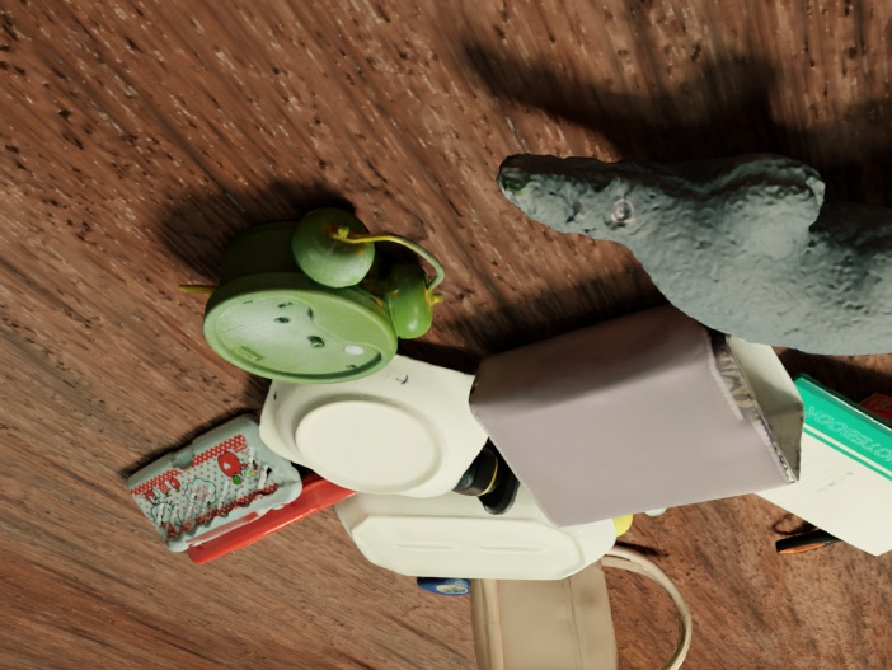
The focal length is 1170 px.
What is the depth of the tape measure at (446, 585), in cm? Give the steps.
Edge pixels: (416, 585), (470, 587)
Real size ~ 5.9 cm
Size in the image = sqrt((470 - 416)**2 + (587 - 585)**2) = 54 px
Depth = focal length * real size / size in the image = 1170 * 5.9 / 54 = 127.8 cm
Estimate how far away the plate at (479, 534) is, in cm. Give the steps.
Edge pixels: (343, 524), (630, 524)
Real size ~ 26.6 cm
Size in the image = 630 - 343 = 287 px
Depth = focal length * real size / size in the image = 1170 * 26.6 / 287 = 108.4 cm
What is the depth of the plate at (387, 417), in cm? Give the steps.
Edge pixels: (260, 414), (487, 434)
Real size ~ 17.1 cm
Size in the image = sqrt((487 - 260)**2 + (434 - 414)**2) = 228 px
Depth = focal length * real size / size in the image = 1170 * 17.1 / 228 = 87.8 cm
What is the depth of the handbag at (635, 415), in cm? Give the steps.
Edge pixels: (490, 440), (794, 385)
Real size ~ 21.9 cm
Size in the image = sqrt((794 - 490)**2 + (440 - 385)**2) = 309 px
Depth = focal length * real size / size in the image = 1170 * 21.9 / 309 = 82.9 cm
